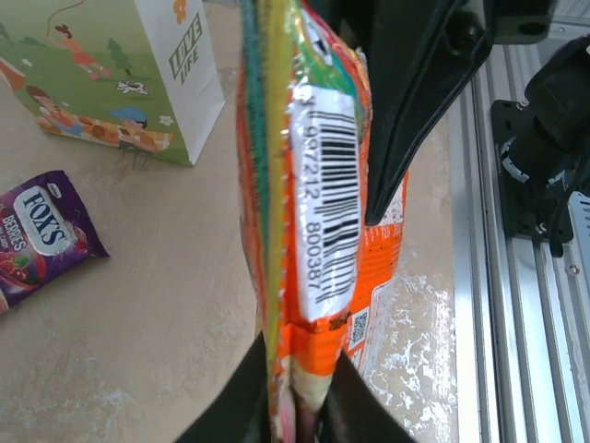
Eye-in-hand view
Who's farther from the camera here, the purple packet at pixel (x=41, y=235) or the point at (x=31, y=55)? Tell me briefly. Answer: The more distant is the purple packet at pixel (x=41, y=235).
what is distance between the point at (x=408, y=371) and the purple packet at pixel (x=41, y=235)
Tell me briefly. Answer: Straight line: 377 mm.
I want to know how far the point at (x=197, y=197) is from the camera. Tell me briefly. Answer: It's 411 mm away.
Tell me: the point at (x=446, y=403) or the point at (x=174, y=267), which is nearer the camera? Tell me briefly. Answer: The point at (x=446, y=403), I think.
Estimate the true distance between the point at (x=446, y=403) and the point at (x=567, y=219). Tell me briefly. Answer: My estimate is 246 mm.
